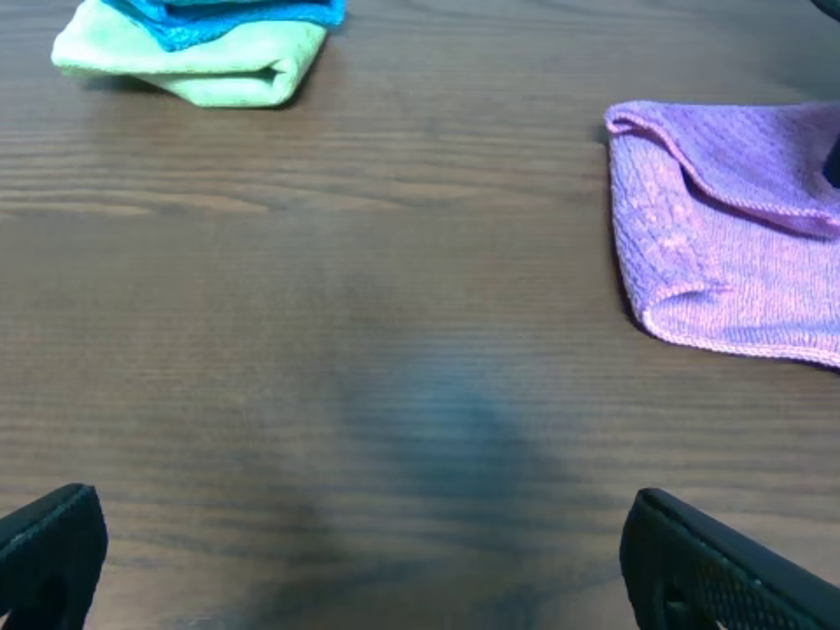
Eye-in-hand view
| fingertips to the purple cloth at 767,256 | 28.3 cm |
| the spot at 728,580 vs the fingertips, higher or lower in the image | lower |
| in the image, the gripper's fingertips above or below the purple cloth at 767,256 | below |
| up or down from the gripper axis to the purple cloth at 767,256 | down |
